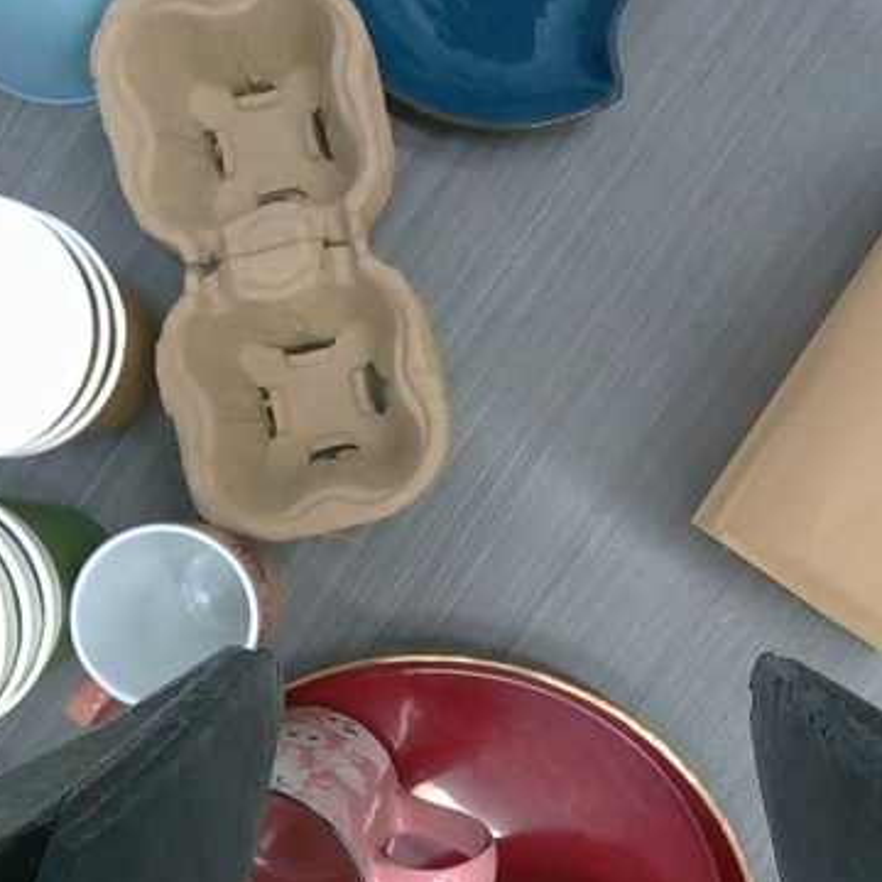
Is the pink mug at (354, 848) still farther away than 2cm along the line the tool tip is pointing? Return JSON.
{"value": true}
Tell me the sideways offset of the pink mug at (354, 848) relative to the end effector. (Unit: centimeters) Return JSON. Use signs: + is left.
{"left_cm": 5.7}
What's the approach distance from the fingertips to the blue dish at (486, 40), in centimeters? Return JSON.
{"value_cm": 33.9}
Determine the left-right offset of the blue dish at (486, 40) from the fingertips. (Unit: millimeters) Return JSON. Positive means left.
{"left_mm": 14}
